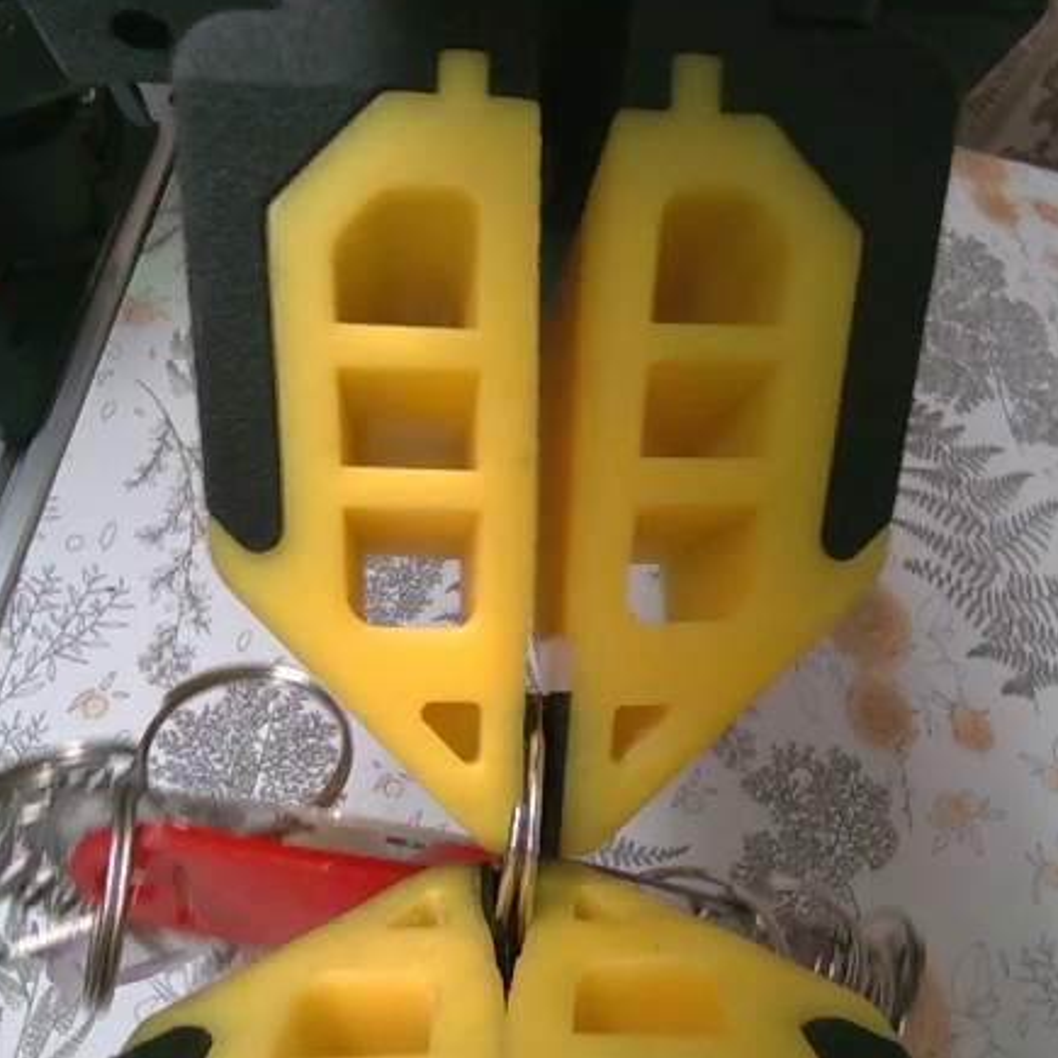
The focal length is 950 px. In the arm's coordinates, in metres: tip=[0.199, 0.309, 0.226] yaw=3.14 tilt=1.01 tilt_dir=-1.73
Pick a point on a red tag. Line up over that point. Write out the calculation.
Red tag: at (278, 867)
Going straight down, the gripper lands at: (503, 915)
Error right in the picture ~ -0.022 m
Error up in the picture ~ 0.007 m
Picture right, in the arm's axes = (cos(yaw), sin(yaw)) = (cos(3.14), sin(3.14)) = (-1.000, 0.002)
Picture up, in the arm's axes = (-sin(yaw), cos(yaw)) = (-0.002, -1.000)
Move = error right * picture right + error up * picture up = -0.022 * (-1.000, 0.002) + 0.007 * (-0.002, -1.000) = (0.022, -0.007) m
New position = tip + move = (0.199, 0.309) + (0.022, -0.007) = (0.221, 0.302) m
Distance to move = sqrt(0.022**2 + (-0.007)**2) = 0.023 m
Lined up before moving (within 0.02 m)? 0.023 >= 0.02, so no
